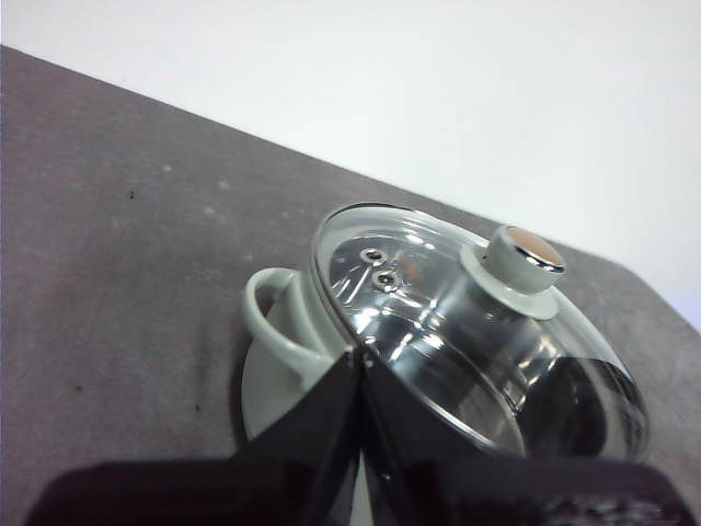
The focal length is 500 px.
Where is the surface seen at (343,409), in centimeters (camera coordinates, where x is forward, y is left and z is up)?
(9.7, 0.3, -2.8)

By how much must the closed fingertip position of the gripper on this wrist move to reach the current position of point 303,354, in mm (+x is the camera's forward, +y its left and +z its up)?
(104, 26, -16)

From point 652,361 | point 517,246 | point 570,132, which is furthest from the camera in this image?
point 570,132

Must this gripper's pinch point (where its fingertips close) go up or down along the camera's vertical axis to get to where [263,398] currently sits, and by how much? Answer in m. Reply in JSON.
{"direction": "down", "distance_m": 0.052}

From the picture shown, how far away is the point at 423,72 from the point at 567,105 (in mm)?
275

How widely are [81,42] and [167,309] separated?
1.496 feet

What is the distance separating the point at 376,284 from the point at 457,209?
1.969 ft

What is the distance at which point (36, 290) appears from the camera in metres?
0.347

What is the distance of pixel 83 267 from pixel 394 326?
24.5 centimetres

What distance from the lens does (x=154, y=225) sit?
475 mm

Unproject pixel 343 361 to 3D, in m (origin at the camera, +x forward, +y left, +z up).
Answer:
(0.119, 0.004, -0.023)

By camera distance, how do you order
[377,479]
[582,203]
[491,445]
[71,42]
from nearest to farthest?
1. [377,479]
2. [491,445]
3. [71,42]
4. [582,203]

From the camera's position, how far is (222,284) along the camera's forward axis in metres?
0.449

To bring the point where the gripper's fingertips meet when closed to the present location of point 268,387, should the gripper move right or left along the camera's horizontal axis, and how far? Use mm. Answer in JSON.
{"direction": "left", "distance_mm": 52}

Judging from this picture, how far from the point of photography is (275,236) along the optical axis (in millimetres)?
558

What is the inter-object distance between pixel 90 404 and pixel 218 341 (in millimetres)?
107

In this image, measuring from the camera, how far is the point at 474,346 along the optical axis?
390 mm

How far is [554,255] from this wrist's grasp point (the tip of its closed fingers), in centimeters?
20.5

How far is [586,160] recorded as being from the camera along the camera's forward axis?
0.943 meters

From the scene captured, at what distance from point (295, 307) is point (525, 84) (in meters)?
0.707

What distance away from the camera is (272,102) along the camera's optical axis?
0.754 metres

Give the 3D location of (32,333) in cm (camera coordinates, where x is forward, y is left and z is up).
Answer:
(31.9, 20.9, -4.5)

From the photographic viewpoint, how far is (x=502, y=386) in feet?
1.307

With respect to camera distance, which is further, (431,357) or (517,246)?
(431,357)

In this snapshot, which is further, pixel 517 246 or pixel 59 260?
pixel 59 260

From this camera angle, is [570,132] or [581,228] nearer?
[570,132]

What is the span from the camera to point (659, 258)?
1164 millimetres
